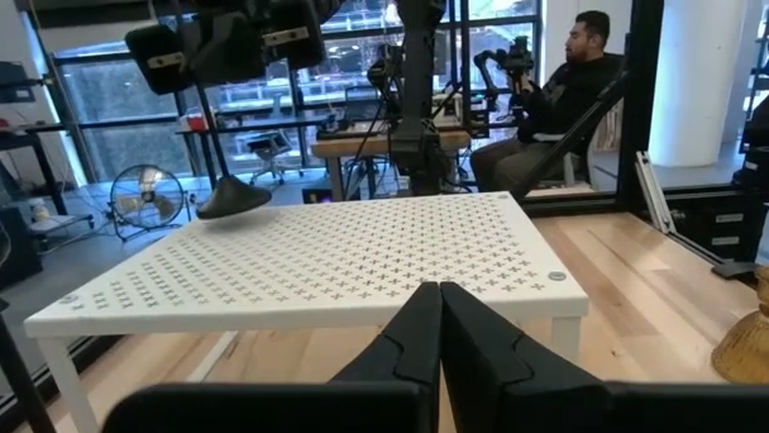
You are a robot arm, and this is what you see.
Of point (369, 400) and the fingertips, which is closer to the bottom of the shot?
point (369, 400)

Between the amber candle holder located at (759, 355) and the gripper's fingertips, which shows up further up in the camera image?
the gripper's fingertips

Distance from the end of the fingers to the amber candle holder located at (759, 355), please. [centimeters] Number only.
36.7

